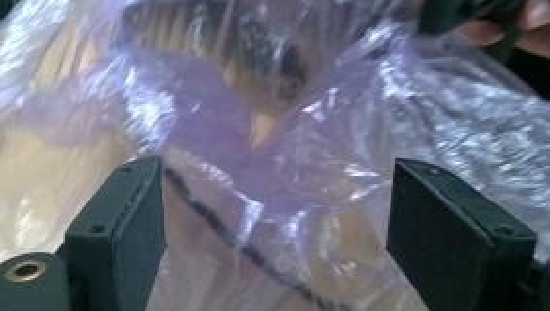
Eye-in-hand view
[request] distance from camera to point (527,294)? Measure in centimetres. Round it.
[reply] Seen from the camera, point (527,294) lies at a depth of 7 centimetres.
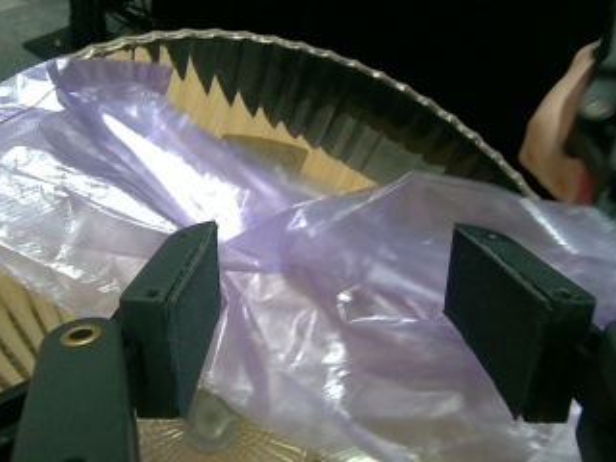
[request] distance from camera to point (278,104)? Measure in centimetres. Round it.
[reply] Seen from the camera, point (278,104) lies at a depth of 21 centimetres.
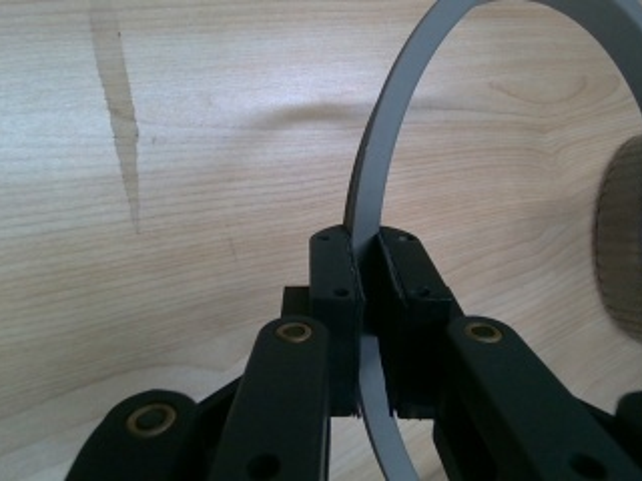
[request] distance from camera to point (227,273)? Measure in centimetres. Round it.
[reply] Seen from the camera, point (227,273) lies at a depth of 19 centimetres.
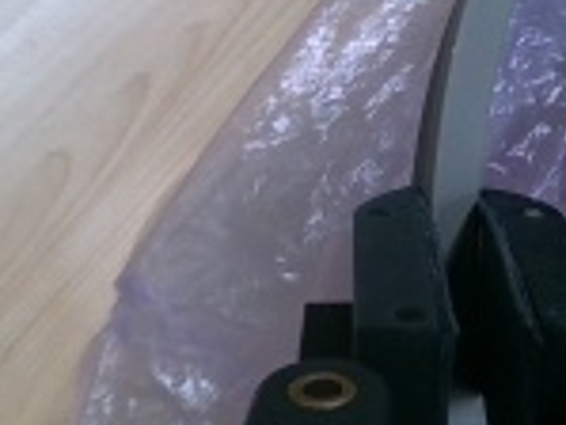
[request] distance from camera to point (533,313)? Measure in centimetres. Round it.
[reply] Seen from the camera, point (533,313) lies at a depth of 8 centimetres.
